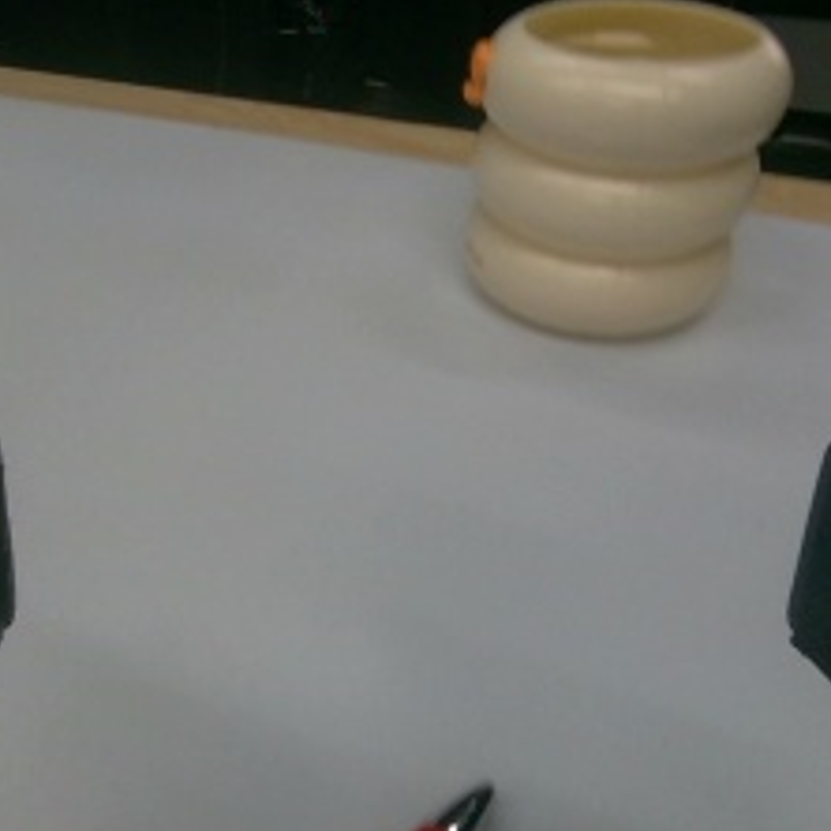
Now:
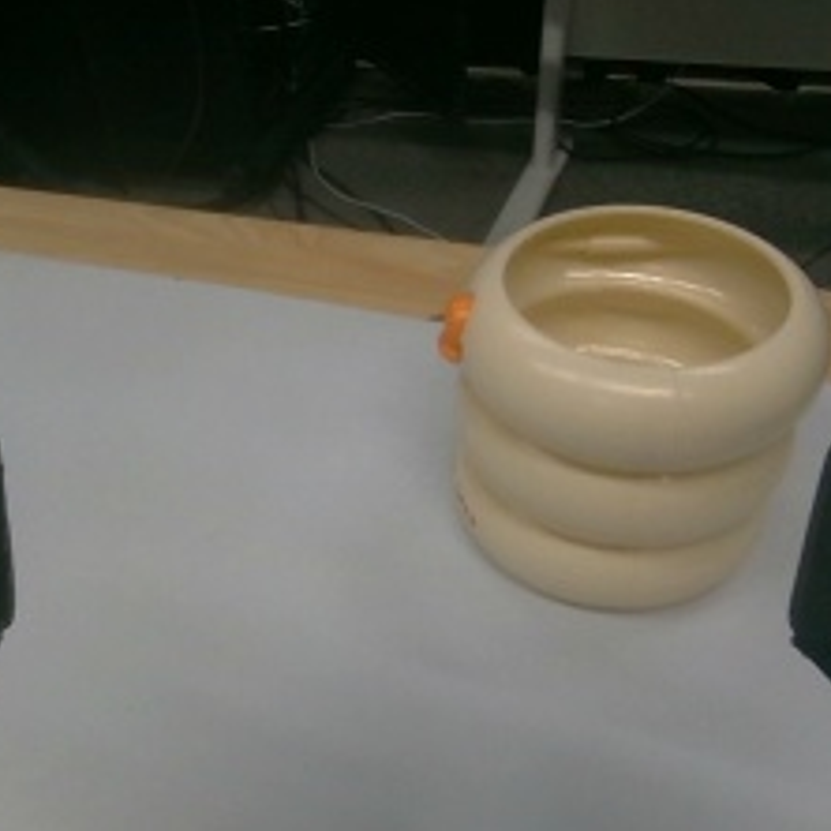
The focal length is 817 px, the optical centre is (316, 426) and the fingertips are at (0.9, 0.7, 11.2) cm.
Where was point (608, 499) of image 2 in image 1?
[603, 204]
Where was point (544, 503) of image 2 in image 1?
[548, 217]
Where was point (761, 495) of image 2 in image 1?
[731, 219]
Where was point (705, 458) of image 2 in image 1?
[685, 157]
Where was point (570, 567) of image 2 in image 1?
[570, 289]
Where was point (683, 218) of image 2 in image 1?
[673, 8]
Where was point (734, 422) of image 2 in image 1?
[710, 118]
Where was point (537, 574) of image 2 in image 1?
[539, 305]
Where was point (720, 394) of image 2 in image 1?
[699, 94]
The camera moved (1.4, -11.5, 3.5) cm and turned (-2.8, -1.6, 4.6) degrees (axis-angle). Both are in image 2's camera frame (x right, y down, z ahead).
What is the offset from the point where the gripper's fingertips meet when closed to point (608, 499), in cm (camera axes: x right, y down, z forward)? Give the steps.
Same point in image 1: (603, 204)
Lens distortion: small
Corrected for the turn = (603, 204) rotated by (2.8, 1.6, -4.6) degrees = (613, 134)
Parallax in y = 134 - 499 = -365 px
Pixels from centre = 134 - 426 = -292 px
Depth = (focal length × move down - pixels from centre × move ahead) / parallax = (817 × (-11.5) - (-292) × 3.5) / (-365) = (-9395.5 - (-1022)) / (-365) = -8373.5 / (-365) = 22.9 cm
Right of the camera = (x - centre x) × depth / focal length = (608 - 316) × 22.9 / 817 = 8.2 cm
Down from the camera = (y - centre y) × depth / focal length = (499 - 426) × 22.9 / 817 = 2.0 cm
Offset = (right, down, depth) - fingertips = (8.2, 2.0, 22.9) - (0.9, 0.7, 11.2) = (7.3, 1.3, 11.7) cm
Between the fingers? no
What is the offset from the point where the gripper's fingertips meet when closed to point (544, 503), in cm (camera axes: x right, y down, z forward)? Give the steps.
Same point in image 1: (548, 217)
Lens distortion: small
Corrected for the turn = (548, 217) rotated by (2.8, 1.6, -4.6) degrees = (557, 153)
Parallax in y = 153 - 503 = -350 px
Pixels from centre = 153 - 426 = -273 px
Depth = (focal length × move down - pixels from centre × move ahead) / parallax = (817 × (-11.5) - (-273) × 3.5) / (-350) = (-9395.5 - (-955.5)) / (-350) = -8440 / (-350) = 24.1 cm
Right of the camera = (x - centre x) × depth / focal length = (544 - 316) × 24.1 / 817 = 6.7 cm
Down from the camera = (y - centre y) × depth / focal length = (503 - 426) × 24.1 / 817 = 2.3 cm
Offset = (right, down, depth) - fingertips = (6.7, 2.3, 24.1) - (0.9, 0.7, 11.2) = (5.8, 1.6, 12.9) cm
Between the fingers? no
